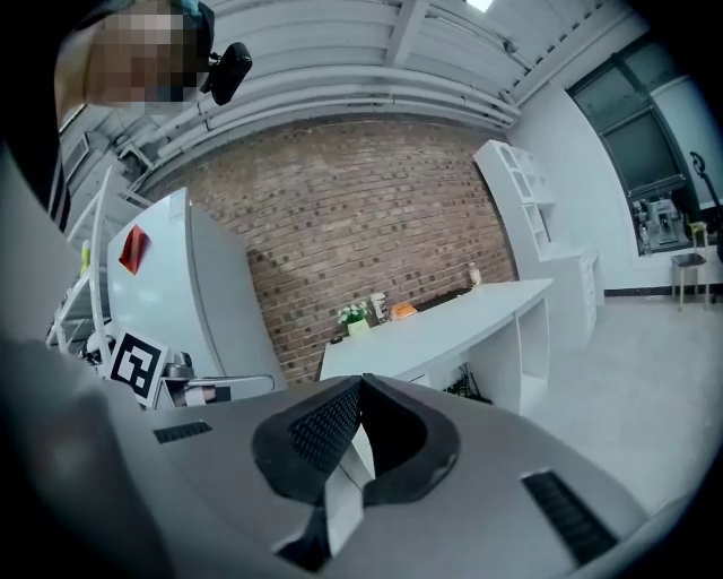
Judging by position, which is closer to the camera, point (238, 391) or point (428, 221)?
point (238, 391)

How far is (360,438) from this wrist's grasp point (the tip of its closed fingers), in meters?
0.58

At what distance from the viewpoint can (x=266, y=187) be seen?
0.96 metres

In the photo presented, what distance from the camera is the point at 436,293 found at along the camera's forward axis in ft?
3.74

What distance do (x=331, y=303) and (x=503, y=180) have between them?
1.73 metres

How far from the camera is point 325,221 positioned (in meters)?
1.03

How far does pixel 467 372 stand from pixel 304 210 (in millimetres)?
1549

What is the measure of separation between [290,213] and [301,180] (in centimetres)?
25.7

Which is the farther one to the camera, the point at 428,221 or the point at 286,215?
the point at 428,221

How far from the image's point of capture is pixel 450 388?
1071 millimetres

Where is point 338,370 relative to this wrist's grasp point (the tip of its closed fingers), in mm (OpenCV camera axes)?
(-84, 237, 473)

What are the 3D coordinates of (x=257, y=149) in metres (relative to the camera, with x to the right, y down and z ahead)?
(-0.811, -1.069, 0.952)

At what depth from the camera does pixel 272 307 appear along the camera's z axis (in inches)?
37.78

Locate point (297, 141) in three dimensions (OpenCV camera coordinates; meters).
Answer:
(-0.501, -1.128, 1.007)

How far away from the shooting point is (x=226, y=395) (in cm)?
13.8

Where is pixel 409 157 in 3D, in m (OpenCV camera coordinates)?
(0.372, -1.072, 1.152)

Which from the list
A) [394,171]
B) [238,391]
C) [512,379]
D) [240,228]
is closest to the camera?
[238,391]

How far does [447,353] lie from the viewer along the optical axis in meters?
0.47

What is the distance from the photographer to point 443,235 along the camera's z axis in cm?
117.2

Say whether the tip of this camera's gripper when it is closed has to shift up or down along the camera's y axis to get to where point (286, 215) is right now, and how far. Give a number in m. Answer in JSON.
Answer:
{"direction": "up", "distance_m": 0.532}

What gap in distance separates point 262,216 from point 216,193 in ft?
1.50

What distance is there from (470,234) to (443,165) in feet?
2.15

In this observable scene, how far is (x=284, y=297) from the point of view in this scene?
0.97 meters

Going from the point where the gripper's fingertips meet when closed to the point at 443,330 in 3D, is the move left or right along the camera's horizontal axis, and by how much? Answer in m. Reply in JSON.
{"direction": "right", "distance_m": 0.318}

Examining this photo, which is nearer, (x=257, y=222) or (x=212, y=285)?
(x=212, y=285)

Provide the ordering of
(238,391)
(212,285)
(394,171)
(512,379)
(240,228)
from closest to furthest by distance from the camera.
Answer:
(238,391) → (212,285) → (512,379) → (240,228) → (394,171)

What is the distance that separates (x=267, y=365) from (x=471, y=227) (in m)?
1.70
